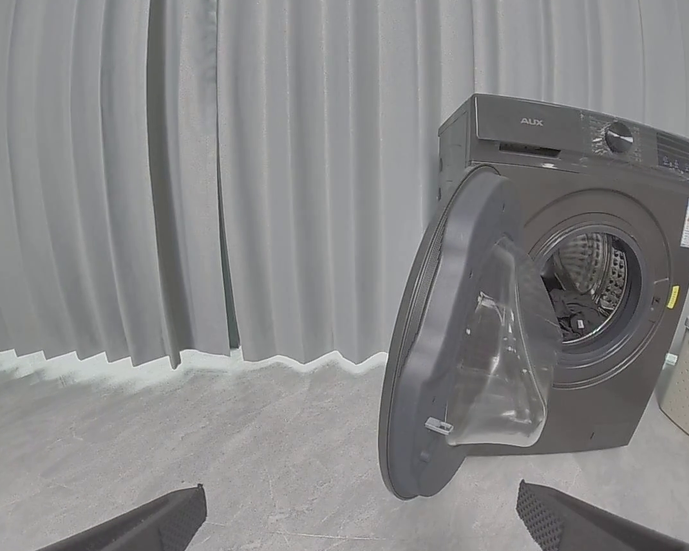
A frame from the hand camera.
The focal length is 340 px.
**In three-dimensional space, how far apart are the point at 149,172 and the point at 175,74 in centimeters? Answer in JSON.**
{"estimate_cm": 35.0}

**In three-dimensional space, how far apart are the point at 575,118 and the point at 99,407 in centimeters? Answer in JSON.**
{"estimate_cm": 159.2}

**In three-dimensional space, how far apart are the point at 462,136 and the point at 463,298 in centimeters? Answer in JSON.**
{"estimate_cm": 47.8}

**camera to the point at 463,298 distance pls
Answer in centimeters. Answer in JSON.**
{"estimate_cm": 29.4}

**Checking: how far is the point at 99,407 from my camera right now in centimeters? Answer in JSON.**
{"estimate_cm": 98.2}

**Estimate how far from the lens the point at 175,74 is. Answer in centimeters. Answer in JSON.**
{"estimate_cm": 97.5}

